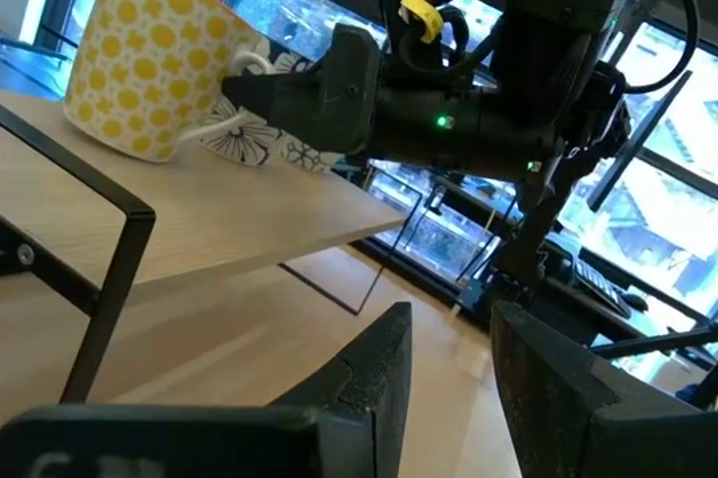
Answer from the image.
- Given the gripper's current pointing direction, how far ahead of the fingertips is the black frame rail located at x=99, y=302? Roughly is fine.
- That'd be 4 centimetres.
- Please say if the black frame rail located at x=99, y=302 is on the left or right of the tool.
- Should be left.
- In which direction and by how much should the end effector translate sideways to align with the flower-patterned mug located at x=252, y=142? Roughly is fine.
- Best guess: 15 centimetres left.
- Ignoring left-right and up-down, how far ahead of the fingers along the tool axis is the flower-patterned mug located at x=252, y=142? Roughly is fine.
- Approx. 28 centimetres.
